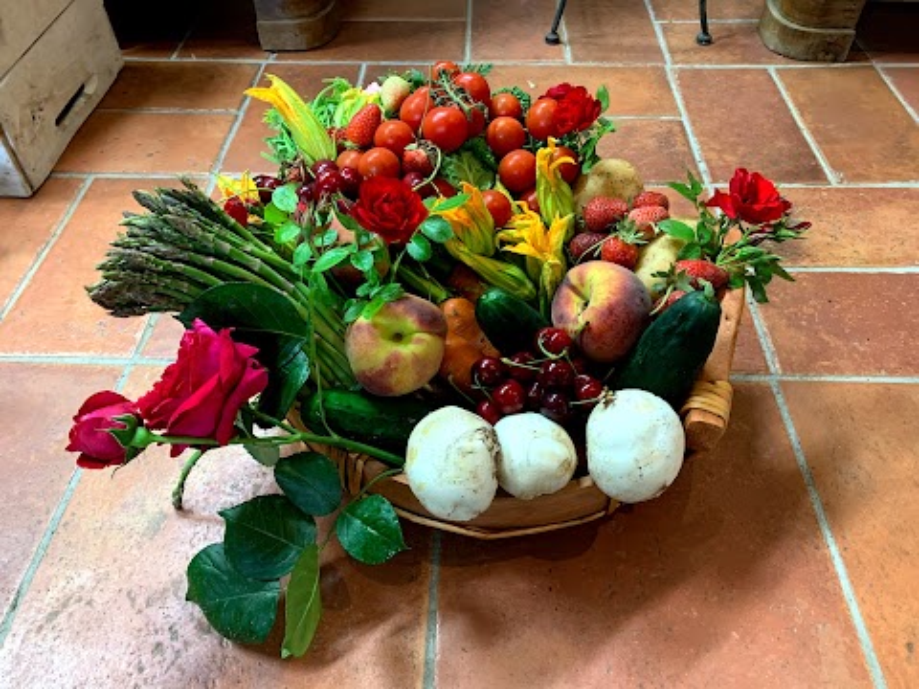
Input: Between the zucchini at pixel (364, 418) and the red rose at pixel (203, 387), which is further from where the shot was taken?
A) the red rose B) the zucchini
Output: B)
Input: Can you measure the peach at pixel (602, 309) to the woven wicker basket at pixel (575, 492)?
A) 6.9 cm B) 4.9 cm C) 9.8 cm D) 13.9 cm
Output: D)
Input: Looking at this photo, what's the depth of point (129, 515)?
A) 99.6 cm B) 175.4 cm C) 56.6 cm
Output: A)
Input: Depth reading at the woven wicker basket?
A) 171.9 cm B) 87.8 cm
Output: B)
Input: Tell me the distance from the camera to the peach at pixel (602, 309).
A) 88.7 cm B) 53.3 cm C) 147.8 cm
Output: A)
